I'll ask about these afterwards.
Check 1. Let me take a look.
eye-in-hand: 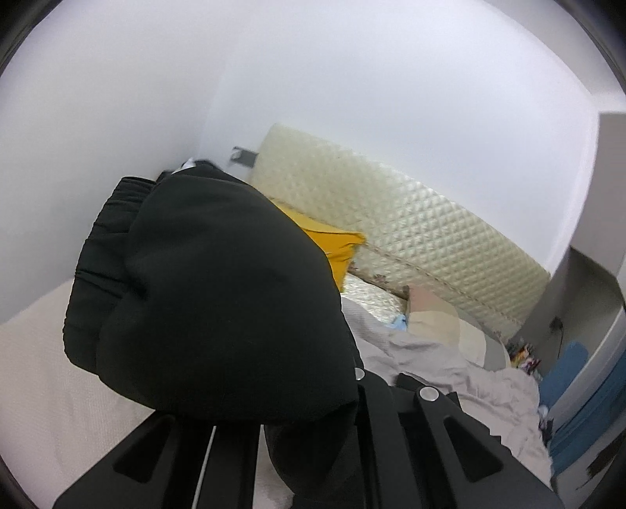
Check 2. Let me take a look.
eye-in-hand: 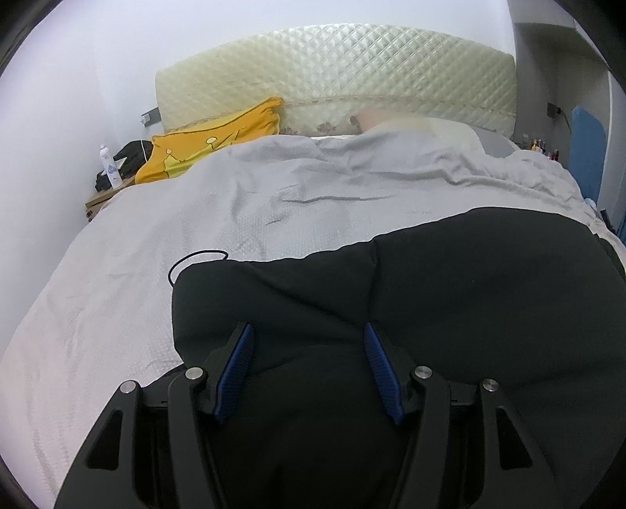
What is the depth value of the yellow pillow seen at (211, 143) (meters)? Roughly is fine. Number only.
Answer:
0.76
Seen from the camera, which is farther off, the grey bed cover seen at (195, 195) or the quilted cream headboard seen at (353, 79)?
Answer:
quilted cream headboard
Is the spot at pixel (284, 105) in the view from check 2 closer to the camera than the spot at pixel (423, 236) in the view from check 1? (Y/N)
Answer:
Y.
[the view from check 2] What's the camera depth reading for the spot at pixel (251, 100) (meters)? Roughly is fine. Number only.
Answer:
0.83
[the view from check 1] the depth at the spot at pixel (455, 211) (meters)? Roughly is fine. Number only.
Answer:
0.93
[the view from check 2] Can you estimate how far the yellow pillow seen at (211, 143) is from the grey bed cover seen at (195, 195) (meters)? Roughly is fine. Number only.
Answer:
0.45
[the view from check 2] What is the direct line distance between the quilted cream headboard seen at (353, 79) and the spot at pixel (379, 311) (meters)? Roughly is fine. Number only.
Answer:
1.01
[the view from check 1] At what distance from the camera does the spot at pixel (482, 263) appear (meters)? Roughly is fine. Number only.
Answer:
0.95
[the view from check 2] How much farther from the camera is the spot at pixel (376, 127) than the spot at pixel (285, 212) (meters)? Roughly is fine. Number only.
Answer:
0.28
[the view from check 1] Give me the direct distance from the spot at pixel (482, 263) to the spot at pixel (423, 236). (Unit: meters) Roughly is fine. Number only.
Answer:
0.34
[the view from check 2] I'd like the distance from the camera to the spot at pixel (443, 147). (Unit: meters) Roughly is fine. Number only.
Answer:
0.47
